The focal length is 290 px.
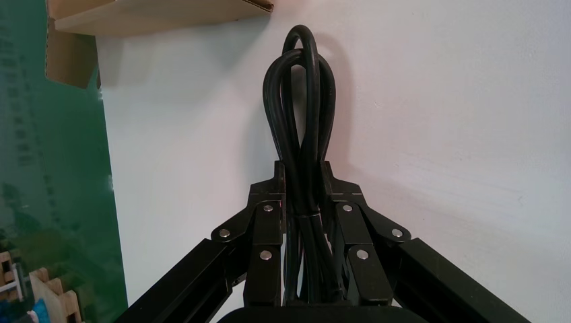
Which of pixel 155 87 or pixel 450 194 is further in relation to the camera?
pixel 155 87

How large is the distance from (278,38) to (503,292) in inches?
7.51

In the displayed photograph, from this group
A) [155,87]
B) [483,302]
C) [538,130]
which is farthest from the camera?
[155,87]

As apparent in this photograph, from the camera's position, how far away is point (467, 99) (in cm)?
14.1

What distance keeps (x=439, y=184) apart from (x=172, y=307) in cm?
13.8

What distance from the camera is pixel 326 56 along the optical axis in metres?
0.172

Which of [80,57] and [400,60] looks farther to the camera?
[80,57]

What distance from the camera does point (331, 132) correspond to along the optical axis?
18.0 centimetres

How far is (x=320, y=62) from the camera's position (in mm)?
159

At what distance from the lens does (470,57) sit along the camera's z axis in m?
0.137

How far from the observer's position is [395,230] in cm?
10.8

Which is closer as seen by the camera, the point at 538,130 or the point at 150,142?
the point at 538,130

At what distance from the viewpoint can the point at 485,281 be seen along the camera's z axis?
0.152 metres

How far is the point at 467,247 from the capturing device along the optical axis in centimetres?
15.3

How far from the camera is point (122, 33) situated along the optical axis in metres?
0.255

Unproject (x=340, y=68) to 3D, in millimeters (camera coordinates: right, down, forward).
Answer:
(31, -56, 170)

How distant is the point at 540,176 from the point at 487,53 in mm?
61

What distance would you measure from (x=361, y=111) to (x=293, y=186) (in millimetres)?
59

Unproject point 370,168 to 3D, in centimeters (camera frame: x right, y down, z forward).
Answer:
(4.9, 0.2, 17.2)

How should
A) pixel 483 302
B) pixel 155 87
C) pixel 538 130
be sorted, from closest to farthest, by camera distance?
pixel 483 302 → pixel 538 130 → pixel 155 87

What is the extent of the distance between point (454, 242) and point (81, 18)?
0.943 ft

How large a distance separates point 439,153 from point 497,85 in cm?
4.0

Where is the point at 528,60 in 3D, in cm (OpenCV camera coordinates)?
(10.6, -4.5, 12.6)
